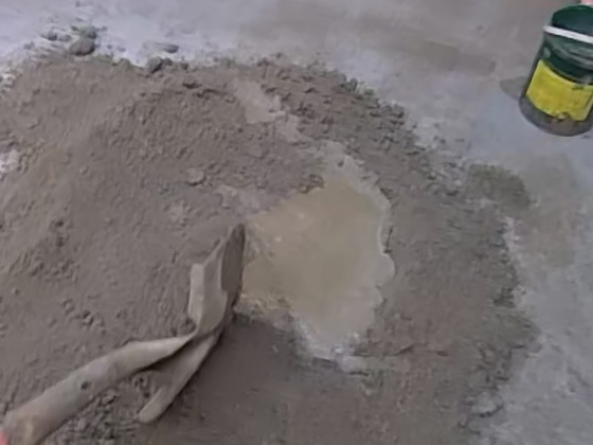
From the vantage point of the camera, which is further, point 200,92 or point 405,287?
point 200,92

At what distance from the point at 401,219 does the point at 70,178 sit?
546 mm

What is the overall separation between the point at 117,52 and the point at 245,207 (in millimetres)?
574

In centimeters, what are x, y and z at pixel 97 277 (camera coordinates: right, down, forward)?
(-29.6, 8.1, 103.8)

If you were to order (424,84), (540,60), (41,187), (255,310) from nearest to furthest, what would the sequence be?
(255,310)
(41,187)
(540,60)
(424,84)

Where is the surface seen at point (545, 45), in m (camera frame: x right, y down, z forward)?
(0.455, -0.323, 1.255)

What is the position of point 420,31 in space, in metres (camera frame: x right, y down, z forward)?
(0.281, -0.432, 1.562)

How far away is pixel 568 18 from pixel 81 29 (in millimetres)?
1027

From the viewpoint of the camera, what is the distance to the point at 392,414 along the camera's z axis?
0.953 metres

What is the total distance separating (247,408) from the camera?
2.973 feet

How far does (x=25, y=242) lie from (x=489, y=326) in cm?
73.4

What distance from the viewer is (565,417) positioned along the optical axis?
3.357 ft

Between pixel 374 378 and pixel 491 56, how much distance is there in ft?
2.845

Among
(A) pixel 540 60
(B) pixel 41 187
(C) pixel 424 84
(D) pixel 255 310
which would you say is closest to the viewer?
(D) pixel 255 310

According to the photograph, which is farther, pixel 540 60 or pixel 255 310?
pixel 540 60

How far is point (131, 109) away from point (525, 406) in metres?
0.804

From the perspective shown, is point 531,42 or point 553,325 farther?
point 531,42

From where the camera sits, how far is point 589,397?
104.5 centimetres

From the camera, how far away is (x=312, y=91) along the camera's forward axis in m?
1.311

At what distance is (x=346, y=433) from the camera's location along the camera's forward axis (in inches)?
35.76

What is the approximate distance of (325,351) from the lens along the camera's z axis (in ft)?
3.237

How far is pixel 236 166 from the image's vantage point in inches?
47.38

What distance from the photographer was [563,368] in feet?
3.519
